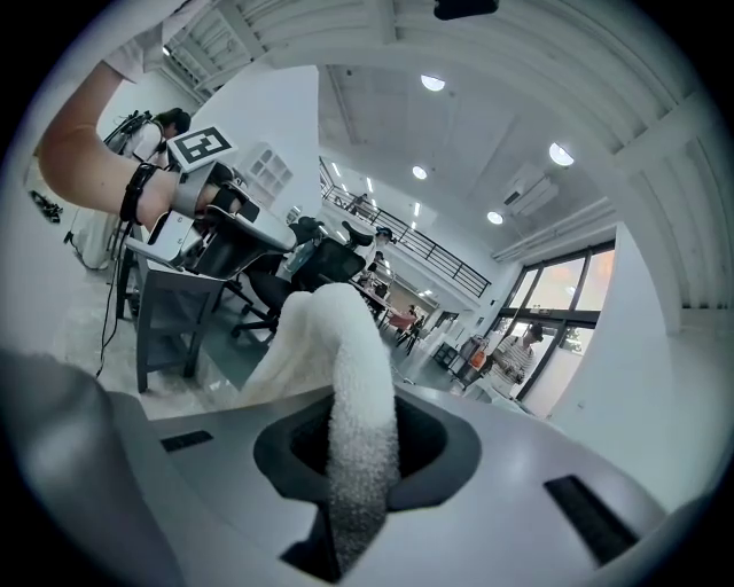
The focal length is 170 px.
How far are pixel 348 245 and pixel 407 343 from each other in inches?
175.16

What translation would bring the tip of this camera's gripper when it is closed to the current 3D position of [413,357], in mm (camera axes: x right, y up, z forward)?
(1208, -1789, 4395)

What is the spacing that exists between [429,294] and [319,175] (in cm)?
623.4

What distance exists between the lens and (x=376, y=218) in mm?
7540

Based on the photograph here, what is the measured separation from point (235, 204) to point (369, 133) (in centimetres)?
766.7

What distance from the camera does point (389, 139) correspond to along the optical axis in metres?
5.07

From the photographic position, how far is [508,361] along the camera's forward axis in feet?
5.84

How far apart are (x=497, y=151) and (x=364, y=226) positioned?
544.5 centimetres

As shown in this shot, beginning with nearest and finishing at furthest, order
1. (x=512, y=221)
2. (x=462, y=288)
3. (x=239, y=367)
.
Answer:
(x=239, y=367) < (x=512, y=221) < (x=462, y=288)

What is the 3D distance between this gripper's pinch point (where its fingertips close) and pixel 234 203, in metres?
0.20

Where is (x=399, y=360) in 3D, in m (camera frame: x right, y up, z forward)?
(0.657, -1.552, 3.621)

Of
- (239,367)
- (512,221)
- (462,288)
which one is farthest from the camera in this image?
(462,288)

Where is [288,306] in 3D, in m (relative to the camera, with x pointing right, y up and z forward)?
(-0.058, -0.011, 0.116)

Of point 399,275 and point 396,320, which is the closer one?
point 396,320

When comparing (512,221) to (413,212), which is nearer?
(512,221)

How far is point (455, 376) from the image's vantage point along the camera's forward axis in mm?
5000

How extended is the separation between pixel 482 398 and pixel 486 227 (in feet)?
22.58

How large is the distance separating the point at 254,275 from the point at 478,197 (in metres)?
7.10

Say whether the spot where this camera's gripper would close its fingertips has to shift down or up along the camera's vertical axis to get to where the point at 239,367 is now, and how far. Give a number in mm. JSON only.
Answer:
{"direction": "down", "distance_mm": 480}

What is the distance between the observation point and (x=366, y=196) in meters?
7.71

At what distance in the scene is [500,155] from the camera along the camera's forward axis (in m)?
3.33

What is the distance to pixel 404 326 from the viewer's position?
5.52 m

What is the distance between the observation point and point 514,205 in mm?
4345

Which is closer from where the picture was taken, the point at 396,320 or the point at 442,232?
the point at 396,320

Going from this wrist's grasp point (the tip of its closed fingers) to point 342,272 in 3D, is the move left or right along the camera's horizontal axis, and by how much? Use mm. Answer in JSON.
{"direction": "left", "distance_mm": 265}

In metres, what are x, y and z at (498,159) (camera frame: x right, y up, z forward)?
(3.680, 3.762, 3.501)

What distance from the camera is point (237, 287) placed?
1.54 m
